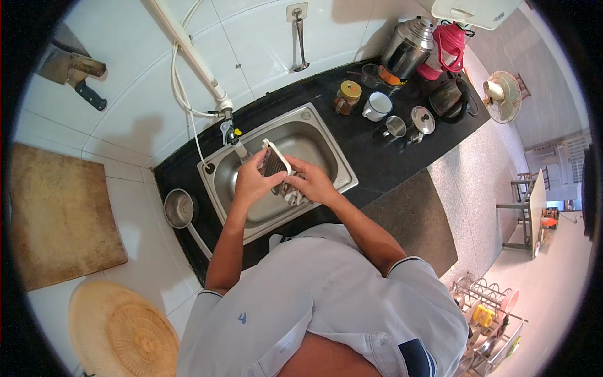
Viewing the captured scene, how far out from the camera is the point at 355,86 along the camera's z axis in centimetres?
54.5

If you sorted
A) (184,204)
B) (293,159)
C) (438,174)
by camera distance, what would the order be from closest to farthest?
(293,159) < (184,204) < (438,174)

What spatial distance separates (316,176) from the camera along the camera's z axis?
418 mm

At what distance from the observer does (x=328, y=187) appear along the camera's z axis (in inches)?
16.64

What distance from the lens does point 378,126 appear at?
0.703 metres

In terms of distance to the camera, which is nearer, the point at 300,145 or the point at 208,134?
the point at 208,134

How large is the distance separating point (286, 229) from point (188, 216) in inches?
15.38

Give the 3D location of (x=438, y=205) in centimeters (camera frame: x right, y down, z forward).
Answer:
(112.8, 10.9, 131.3)

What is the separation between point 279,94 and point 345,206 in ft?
1.610

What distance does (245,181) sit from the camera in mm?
396

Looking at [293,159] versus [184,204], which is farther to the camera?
[184,204]

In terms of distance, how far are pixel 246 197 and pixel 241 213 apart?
0.035 metres

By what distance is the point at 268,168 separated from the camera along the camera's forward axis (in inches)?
20.07

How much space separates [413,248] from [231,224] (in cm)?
143.3

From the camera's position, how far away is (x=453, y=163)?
1.316 m

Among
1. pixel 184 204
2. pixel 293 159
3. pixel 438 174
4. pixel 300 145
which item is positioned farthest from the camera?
pixel 438 174

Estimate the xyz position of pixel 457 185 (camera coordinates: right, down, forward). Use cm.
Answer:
(136.1, -5.6, 130.1)

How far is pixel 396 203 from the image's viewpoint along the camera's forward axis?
1307mm

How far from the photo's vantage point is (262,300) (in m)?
0.246

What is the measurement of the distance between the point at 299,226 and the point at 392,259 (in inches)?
15.93

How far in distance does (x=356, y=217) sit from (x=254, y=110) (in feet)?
1.759

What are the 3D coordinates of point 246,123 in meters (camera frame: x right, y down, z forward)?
(-0.220, -0.264, 0.688)
